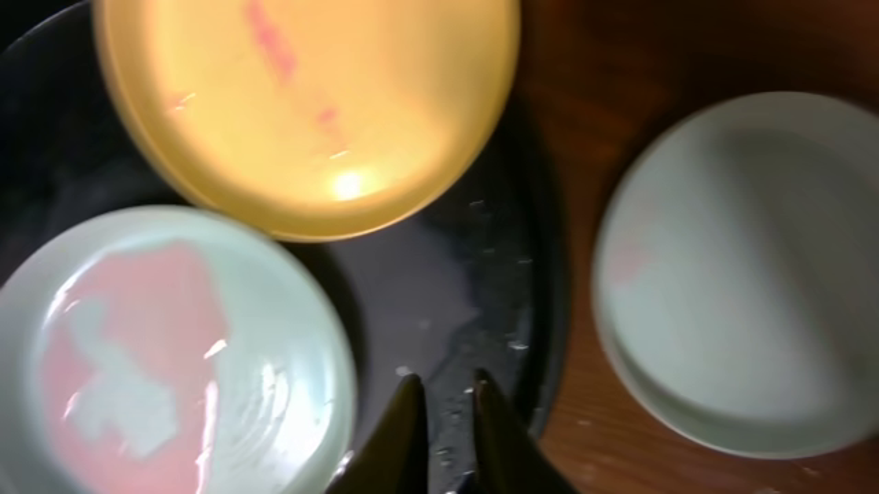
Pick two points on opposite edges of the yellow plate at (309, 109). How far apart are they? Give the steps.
Actual size ≈ 19.4 cm
Opposite edges: (124, 120), (496, 120)
Size in the image = 496 - 124 = 372 px
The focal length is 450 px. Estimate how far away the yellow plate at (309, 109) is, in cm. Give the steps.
Distance from the camera = focal length * actual size / size in the image = 450 * 19.4 / 372 = 23.5 cm
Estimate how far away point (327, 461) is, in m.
0.236
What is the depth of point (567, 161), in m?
0.237
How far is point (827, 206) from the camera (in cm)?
23.9
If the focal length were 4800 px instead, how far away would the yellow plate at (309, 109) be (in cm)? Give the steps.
Distance from the camera = focal length * actual size / size in the image = 4800 * 19.4 / 372 = 250.3 cm
